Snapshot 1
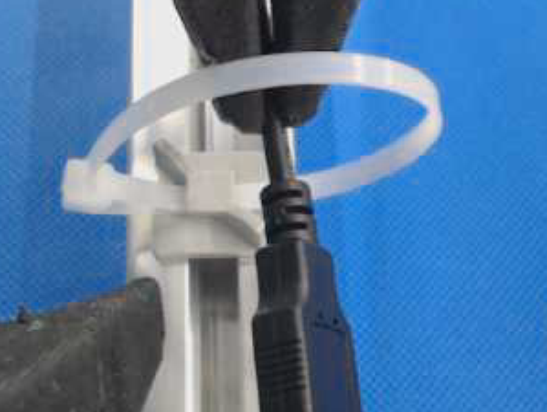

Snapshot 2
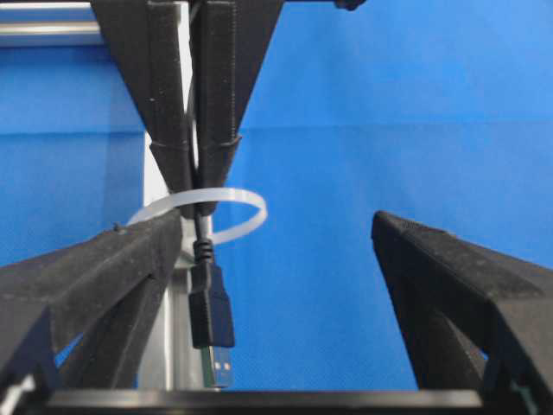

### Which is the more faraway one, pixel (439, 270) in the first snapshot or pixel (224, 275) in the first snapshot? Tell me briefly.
Looks like pixel (439, 270) in the first snapshot.

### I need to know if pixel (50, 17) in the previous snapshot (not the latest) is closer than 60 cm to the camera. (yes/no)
yes

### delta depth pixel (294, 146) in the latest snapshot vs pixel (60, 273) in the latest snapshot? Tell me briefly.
That's about 19.8 cm.

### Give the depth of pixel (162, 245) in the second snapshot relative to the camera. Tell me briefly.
The camera is 13.9 cm from pixel (162, 245) in the second snapshot.

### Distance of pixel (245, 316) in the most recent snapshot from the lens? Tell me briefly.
I'd estimate 23.5 cm.

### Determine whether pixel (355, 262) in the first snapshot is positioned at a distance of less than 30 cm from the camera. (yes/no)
yes

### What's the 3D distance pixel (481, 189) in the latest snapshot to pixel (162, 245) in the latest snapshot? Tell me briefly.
About 20.0 cm, straight-line.

